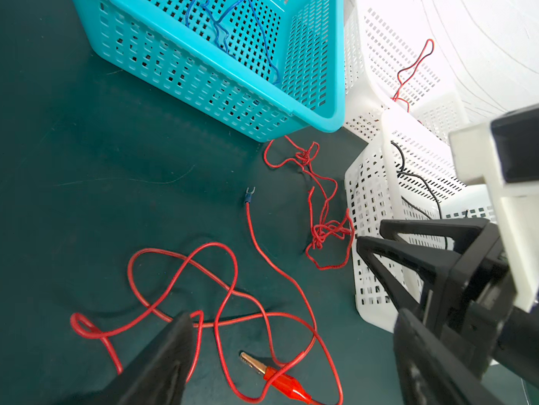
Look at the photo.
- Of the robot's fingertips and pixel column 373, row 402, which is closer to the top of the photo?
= the robot's fingertips
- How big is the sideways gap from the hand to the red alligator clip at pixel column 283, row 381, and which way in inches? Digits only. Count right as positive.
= -0.2
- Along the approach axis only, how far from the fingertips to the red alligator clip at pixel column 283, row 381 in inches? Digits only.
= 2.6
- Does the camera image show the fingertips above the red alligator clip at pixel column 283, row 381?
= yes
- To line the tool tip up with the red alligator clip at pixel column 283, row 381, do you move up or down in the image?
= down
